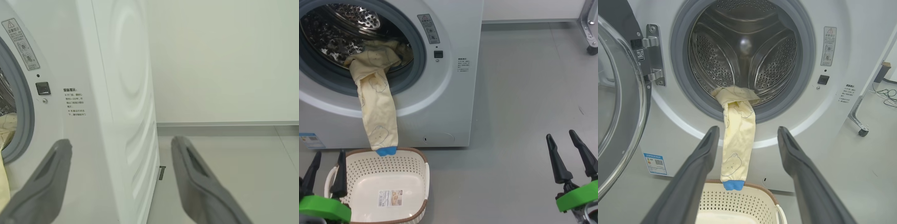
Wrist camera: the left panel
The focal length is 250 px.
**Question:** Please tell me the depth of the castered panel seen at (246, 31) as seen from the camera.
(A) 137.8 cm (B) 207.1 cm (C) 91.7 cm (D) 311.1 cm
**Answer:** C

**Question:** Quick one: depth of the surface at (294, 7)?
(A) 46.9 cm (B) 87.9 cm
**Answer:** B

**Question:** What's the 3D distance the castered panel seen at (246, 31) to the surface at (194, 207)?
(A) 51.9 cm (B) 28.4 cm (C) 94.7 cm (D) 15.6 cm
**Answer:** C

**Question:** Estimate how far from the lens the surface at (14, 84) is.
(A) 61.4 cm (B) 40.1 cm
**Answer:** B

